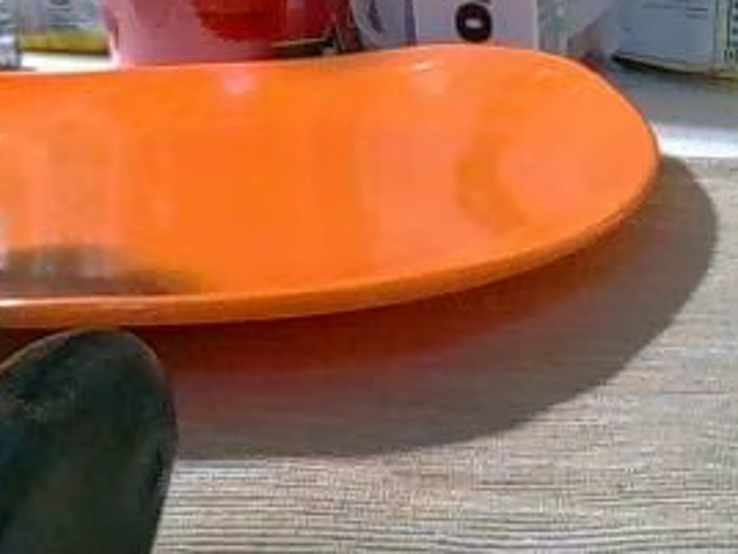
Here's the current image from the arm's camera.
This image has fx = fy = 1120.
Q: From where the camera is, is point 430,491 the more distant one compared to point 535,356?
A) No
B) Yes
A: A
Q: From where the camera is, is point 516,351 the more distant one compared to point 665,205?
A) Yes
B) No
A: B
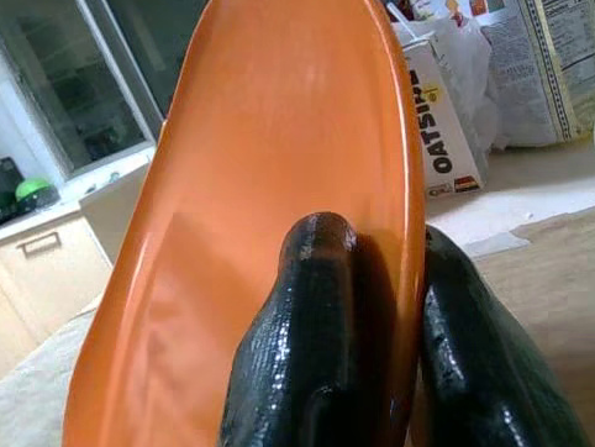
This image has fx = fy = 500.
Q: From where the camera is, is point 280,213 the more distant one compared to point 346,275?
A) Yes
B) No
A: A
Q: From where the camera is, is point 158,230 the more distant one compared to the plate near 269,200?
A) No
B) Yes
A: B
